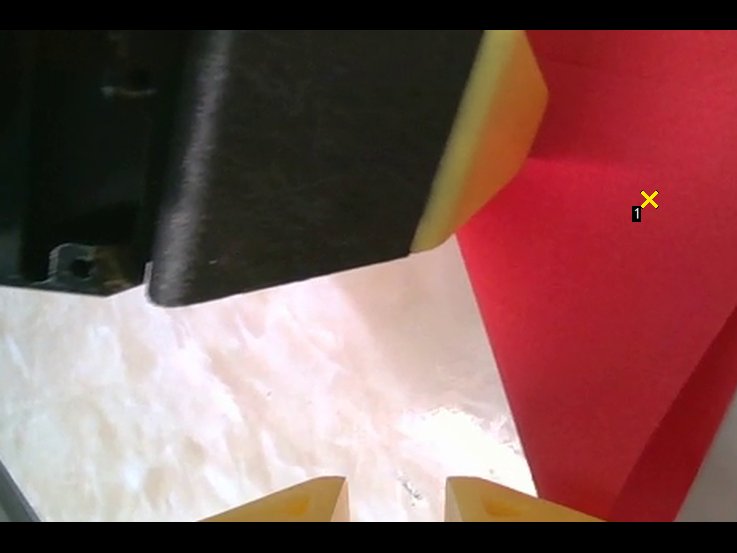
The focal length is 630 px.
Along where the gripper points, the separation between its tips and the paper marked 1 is 0.032 m.
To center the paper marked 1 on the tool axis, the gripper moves 0.043 m right and 0.037 m up.
